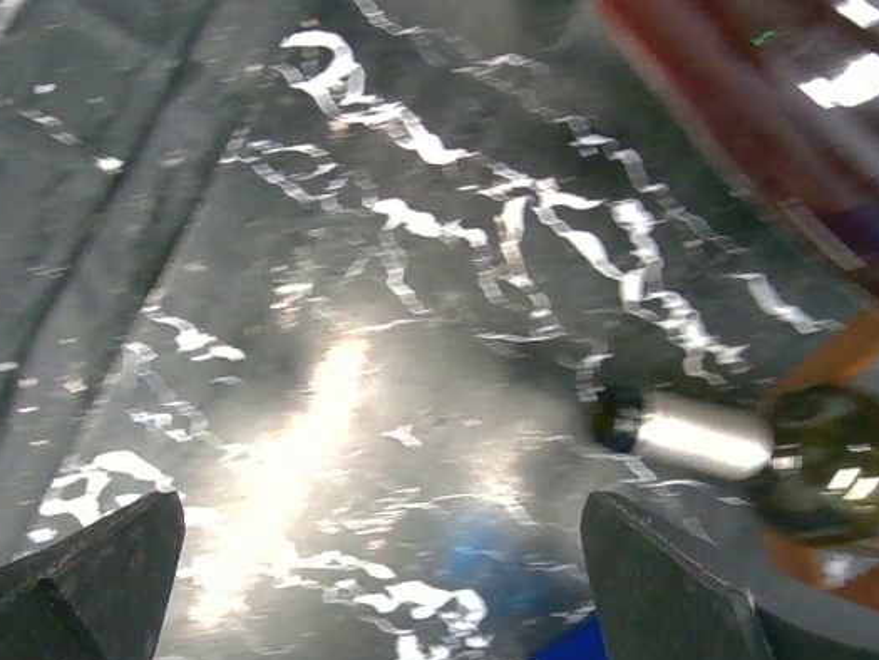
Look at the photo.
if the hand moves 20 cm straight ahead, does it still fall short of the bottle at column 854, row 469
no
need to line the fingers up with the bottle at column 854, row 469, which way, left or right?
right
